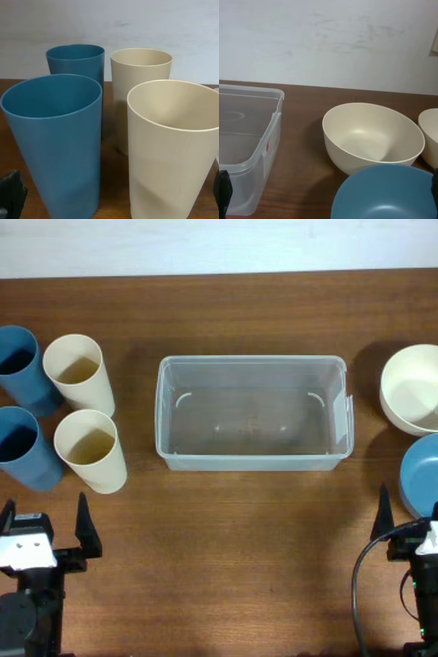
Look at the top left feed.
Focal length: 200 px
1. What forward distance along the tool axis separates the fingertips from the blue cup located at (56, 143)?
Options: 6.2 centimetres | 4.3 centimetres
6.2 centimetres
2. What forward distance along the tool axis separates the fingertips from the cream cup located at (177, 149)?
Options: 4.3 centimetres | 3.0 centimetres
4.3 centimetres
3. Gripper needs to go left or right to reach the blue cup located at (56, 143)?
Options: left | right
left
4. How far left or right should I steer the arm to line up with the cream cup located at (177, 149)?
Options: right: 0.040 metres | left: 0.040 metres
right: 0.040 metres
